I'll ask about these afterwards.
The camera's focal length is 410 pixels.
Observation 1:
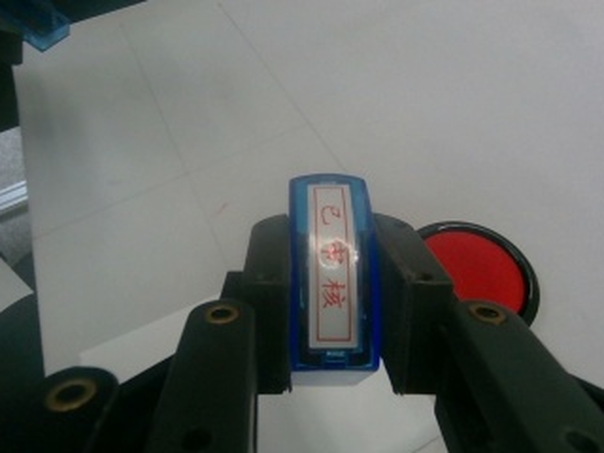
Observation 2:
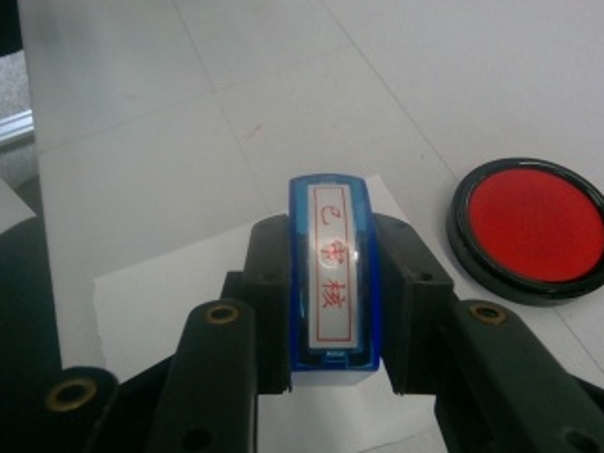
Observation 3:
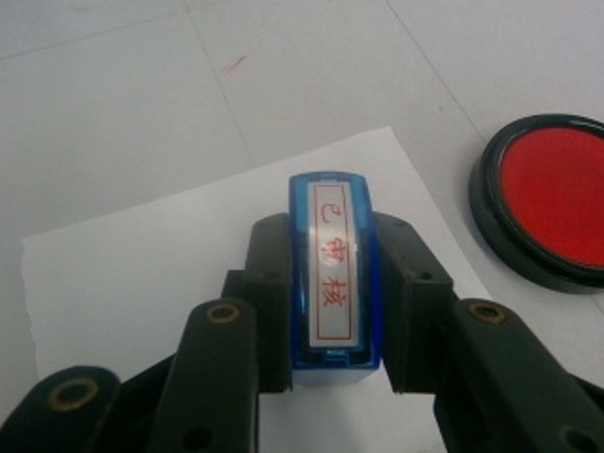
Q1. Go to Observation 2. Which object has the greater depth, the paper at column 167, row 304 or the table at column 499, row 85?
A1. the table

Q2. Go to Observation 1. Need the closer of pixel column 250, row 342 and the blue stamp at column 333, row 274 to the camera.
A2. pixel column 250, row 342

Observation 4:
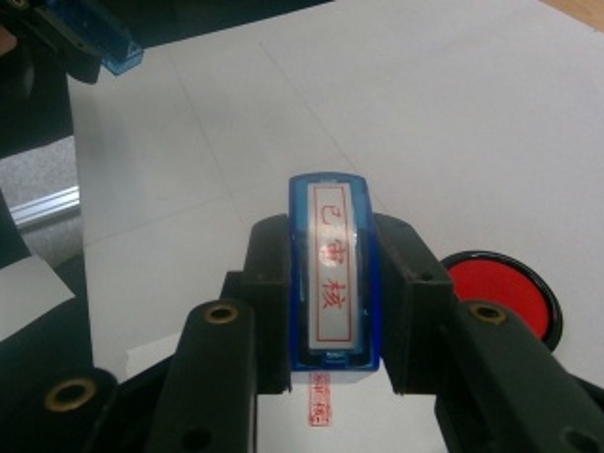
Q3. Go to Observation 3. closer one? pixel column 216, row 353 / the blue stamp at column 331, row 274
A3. pixel column 216, row 353

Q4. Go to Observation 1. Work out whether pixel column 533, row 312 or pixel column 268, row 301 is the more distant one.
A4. pixel column 533, row 312

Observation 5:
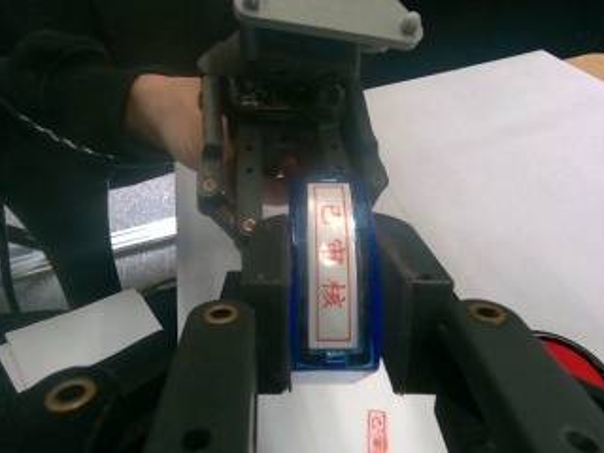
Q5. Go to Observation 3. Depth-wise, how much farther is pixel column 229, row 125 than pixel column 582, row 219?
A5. 2.4 cm

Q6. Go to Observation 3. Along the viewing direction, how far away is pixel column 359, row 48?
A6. 18.8 cm

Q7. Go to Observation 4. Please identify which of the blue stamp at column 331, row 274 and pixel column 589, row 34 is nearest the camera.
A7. the blue stamp at column 331, row 274

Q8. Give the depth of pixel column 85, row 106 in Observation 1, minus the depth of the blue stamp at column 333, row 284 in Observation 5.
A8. 23.6 cm

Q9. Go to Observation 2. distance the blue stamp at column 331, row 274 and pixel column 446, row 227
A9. 12.0 cm

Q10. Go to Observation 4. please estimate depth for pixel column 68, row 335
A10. 26.4 cm

